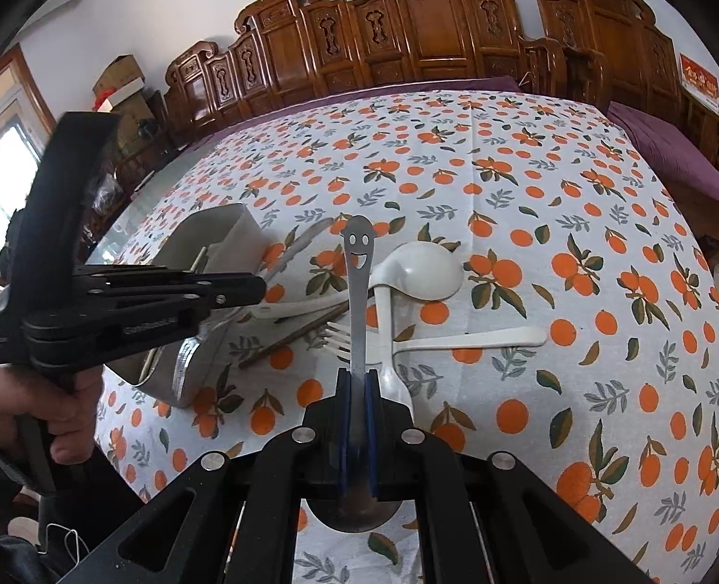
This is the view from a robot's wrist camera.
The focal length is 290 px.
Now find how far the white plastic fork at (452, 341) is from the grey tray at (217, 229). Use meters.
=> 0.296
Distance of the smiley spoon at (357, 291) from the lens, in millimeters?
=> 153
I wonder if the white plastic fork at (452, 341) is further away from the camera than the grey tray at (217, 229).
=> Nope
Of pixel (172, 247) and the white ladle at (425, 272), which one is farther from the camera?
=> pixel (172, 247)
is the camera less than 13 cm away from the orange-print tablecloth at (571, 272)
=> Nope
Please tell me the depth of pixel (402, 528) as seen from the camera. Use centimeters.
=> 12.2
